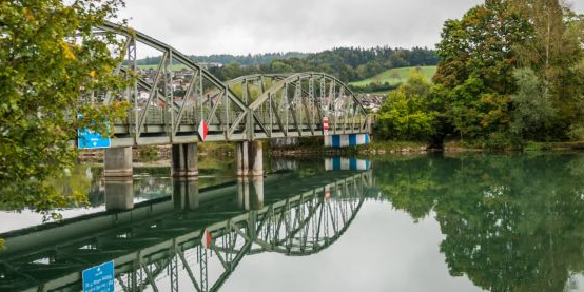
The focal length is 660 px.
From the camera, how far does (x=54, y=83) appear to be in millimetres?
7932

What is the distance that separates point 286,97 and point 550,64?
29.7 m

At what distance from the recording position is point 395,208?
31222mm

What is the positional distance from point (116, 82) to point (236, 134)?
115 feet

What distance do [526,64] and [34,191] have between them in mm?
62085

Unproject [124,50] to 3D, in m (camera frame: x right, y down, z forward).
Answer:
(-2.22, -1.28, 9.23)

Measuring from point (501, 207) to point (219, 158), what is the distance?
155 feet

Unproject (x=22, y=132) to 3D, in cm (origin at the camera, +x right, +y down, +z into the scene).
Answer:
(-295, -14, 768)

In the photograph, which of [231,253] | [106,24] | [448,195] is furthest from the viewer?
[448,195]

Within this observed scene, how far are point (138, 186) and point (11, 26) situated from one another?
34.9 m

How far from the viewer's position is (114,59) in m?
8.68

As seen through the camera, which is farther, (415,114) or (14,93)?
(415,114)

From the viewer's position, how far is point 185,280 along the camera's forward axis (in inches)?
657

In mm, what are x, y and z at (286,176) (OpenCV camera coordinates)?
(-389, 2267, 49170)

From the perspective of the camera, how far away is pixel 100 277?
669 inches

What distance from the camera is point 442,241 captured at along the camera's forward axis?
21.8 m

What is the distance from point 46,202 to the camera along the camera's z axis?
8.43m

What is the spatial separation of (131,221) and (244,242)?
653cm

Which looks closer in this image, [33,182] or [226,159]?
[33,182]

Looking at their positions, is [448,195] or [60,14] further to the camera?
[448,195]

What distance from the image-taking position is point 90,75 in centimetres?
849

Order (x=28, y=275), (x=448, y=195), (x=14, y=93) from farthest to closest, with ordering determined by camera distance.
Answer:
1. (x=448, y=195)
2. (x=28, y=275)
3. (x=14, y=93)

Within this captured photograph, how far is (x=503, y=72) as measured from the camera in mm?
65919
